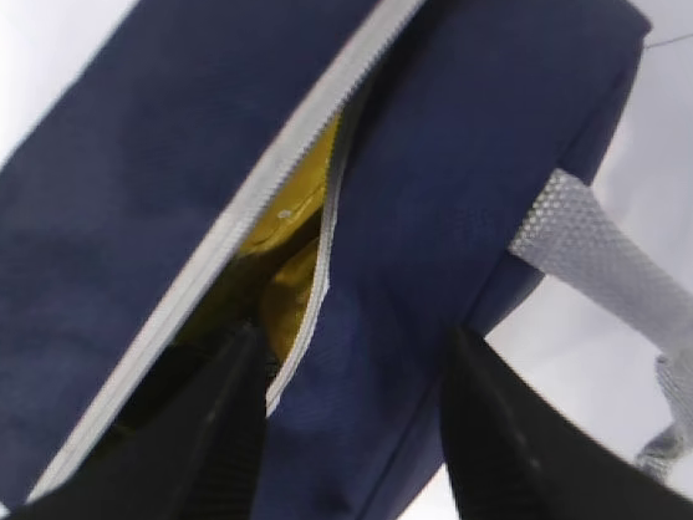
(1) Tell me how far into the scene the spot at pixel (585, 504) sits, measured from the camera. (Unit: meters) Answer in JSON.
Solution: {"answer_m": 0.066}
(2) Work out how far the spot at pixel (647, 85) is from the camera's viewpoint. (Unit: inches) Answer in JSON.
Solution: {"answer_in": 12.8}
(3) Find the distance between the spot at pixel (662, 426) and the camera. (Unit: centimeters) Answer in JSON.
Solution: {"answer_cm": 32.7}
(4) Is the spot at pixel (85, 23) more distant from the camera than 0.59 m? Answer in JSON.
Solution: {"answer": false}
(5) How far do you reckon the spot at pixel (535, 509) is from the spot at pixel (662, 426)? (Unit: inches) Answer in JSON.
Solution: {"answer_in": 11.9}
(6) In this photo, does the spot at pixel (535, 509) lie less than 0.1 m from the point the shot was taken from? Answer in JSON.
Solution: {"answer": true}
